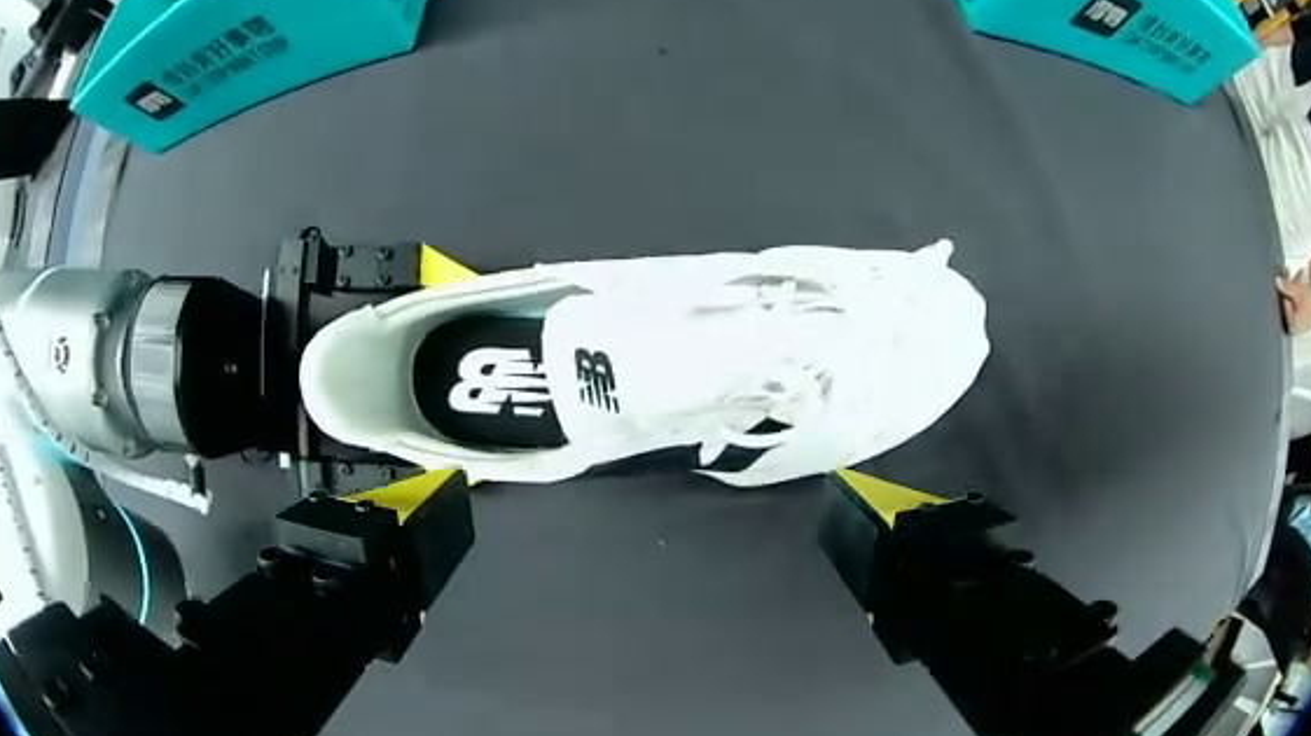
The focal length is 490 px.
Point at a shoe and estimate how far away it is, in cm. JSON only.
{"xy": [781, 363], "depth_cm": 16.0}
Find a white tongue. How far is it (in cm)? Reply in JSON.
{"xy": [629, 365], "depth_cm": 15.8}
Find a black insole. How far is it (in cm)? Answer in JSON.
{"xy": [480, 375], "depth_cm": 20.9}
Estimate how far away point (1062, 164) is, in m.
0.25
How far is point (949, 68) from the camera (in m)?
0.26
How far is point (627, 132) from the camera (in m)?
0.27
